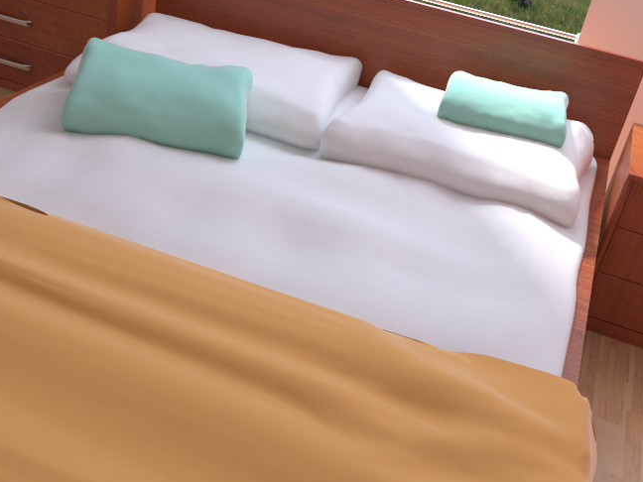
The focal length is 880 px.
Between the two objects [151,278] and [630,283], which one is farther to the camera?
[630,283]

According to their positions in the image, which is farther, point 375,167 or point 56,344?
point 375,167

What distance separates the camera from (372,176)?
2022 mm

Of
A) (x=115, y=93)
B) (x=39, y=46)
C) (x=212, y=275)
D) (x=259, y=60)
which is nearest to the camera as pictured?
(x=212, y=275)

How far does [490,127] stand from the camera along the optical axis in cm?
217

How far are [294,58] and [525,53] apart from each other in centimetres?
63

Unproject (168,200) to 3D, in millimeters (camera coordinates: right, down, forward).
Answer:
(-310, -81, 1767)

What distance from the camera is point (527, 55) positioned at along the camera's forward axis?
2433 mm

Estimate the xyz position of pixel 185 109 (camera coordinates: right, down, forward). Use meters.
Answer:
(-0.31, -0.29, 1.96)

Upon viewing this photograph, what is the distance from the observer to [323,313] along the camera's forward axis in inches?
57.7

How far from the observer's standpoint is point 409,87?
237 cm

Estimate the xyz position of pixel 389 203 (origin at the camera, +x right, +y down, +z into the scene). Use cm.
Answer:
(15, -8, 195)

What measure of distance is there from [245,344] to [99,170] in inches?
25.6

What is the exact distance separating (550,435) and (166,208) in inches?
33.7

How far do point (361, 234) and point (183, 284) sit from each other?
1.48 ft

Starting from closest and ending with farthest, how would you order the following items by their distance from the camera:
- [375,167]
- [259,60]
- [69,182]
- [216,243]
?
[216,243] → [69,182] → [375,167] → [259,60]

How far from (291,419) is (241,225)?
0.58m

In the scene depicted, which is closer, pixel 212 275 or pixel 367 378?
pixel 367 378

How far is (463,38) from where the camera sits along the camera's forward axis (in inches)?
97.2

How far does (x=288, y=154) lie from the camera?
82.4 inches

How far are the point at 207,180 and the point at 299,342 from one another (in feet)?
1.92

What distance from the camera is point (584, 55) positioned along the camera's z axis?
238 centimetres

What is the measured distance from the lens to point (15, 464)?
3.51 ft
